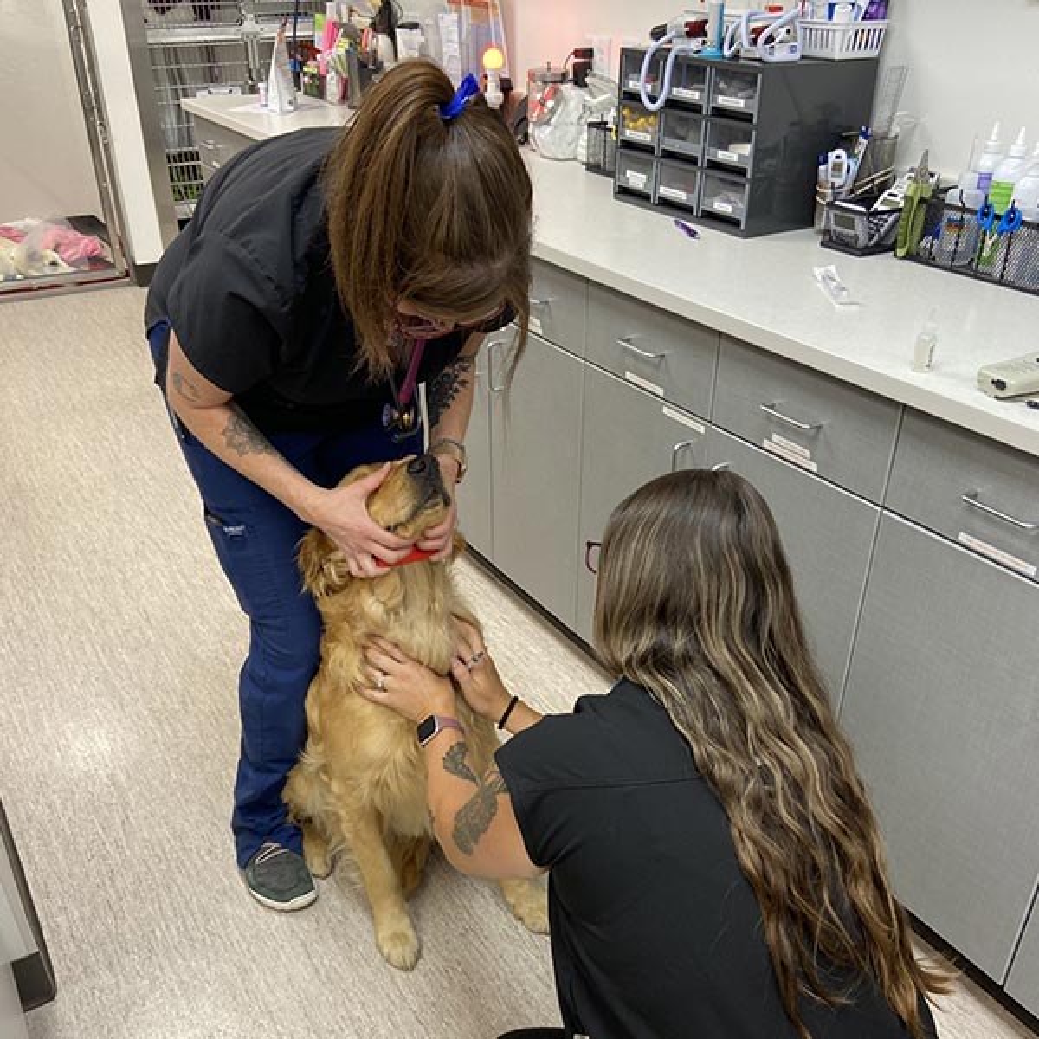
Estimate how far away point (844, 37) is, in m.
1.968
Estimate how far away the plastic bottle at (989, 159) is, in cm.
178.9
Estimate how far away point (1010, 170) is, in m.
1.753
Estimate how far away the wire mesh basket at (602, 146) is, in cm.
253.0
